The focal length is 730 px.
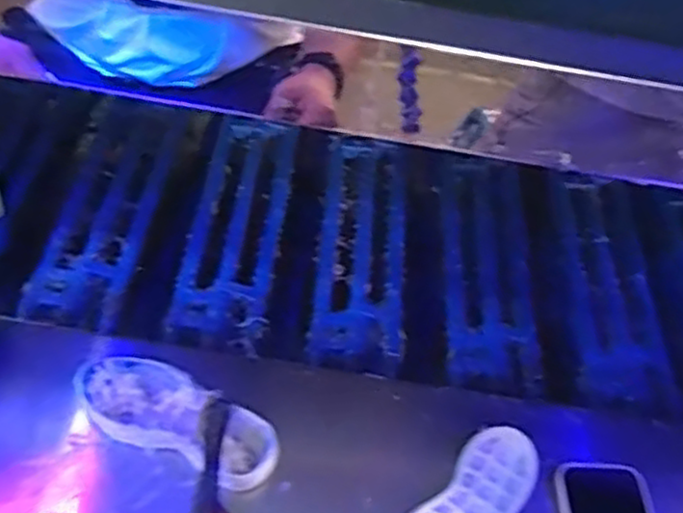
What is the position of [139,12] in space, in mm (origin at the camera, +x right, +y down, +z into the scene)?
(-233, -281, 806)

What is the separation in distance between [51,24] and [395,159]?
447 millimetres

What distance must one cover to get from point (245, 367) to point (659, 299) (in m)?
0.497

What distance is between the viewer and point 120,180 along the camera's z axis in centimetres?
84.6

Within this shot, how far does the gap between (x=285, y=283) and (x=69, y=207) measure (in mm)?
255

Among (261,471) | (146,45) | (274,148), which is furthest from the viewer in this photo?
(274,148)

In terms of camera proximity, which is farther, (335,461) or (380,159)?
(380,159)

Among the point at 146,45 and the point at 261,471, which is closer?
the point at 261,471

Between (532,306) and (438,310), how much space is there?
0.111 m

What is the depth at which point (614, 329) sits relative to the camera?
2.716ft

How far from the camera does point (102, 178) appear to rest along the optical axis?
84.8 cm

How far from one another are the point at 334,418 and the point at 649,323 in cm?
40.1

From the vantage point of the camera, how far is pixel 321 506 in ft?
2.059

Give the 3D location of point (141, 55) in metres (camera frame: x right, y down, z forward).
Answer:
(-0.234, -0.235, 0.822)

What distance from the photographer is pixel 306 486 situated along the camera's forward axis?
2.083 feet

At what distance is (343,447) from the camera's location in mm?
652

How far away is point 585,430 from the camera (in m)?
0.703

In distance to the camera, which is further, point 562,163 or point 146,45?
point 146,45

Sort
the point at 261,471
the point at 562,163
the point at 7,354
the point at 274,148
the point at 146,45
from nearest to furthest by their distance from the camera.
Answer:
the point at 562,163 < the point at 261,471 < the point at 7,354 < the point at 146,45 < the point at 274,148

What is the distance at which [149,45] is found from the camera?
81.8 centimetres

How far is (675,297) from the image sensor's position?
2.857ft

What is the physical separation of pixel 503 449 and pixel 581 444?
9.2 centimetres

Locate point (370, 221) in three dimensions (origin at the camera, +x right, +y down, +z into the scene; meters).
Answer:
(0.034, -0.044, 0.864)
